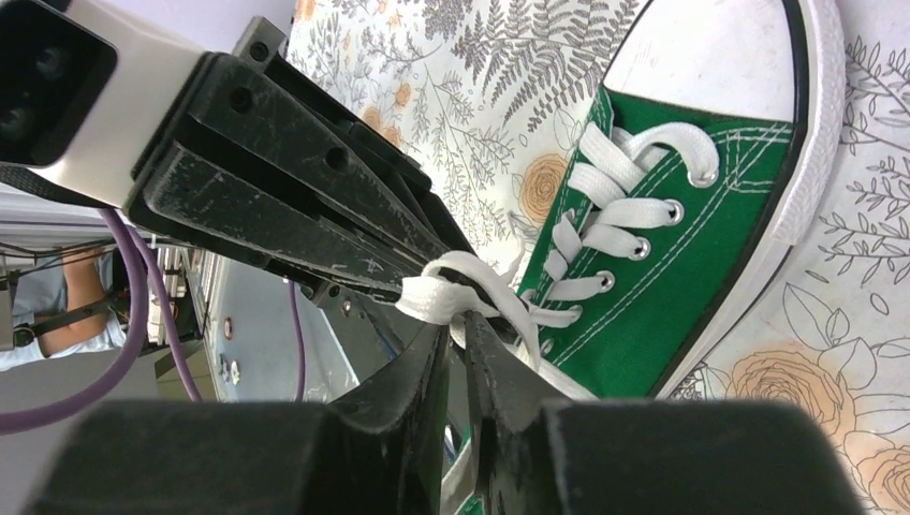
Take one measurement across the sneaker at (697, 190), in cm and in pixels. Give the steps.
Real span: about 8.3 cm
Edge pixels: (580, 143), (803, 234)
Span in pixels = sqrt((803 - 580)^2 + (234 - 143)^2) = 241 px
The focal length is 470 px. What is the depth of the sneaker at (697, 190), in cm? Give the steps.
Depth = focal length * real span / span in pixels = 470 * 8.3 / 241 = 16.2 cm
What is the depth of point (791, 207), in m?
0.15
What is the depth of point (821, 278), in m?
0.16
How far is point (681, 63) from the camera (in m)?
0.16
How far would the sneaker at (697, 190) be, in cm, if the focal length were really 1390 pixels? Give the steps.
Depth = focal length * real span / span in pixels = 1390 * 8.3 / 241 = 47.9 cm
